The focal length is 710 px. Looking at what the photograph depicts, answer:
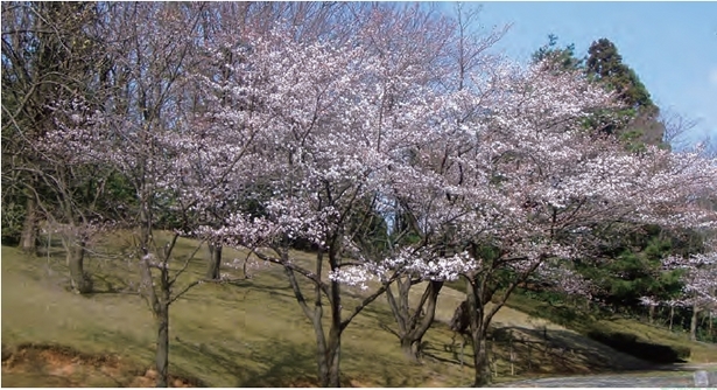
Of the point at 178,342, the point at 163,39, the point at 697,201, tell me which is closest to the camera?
the point at 163,39

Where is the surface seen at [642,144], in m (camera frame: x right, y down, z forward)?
(7.43, -1.33, 18.62)

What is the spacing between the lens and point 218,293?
1634 centimetres

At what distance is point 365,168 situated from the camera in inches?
415

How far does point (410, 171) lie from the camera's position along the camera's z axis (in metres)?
11.2

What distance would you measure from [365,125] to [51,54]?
17.5 feet

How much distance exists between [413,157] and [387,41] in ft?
9.55

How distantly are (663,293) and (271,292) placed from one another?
36.7 ft

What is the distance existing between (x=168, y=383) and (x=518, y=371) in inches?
411

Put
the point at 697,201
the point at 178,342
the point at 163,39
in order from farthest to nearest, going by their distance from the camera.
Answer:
the point at 697,201 > the point at 178,342 > the point at 163,39

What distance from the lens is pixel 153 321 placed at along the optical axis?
1346cm

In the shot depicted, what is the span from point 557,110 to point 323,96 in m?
4.98

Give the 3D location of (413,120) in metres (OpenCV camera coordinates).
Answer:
(0.85, -1.15, 11.09)

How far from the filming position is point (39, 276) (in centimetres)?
1369

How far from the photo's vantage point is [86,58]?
1012 centimetres

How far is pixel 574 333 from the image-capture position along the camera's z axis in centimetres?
2223

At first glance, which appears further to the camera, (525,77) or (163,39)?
(525,77)

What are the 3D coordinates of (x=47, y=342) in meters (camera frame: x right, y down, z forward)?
(-5.03, 2.38, 11.52)

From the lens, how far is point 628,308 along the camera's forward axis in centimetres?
2114

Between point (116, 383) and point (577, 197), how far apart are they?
8326mm

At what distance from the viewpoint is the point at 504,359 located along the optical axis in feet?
63.8

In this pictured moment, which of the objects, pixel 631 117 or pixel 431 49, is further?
pixel 631 117

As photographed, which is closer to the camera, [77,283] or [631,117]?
[77,283]
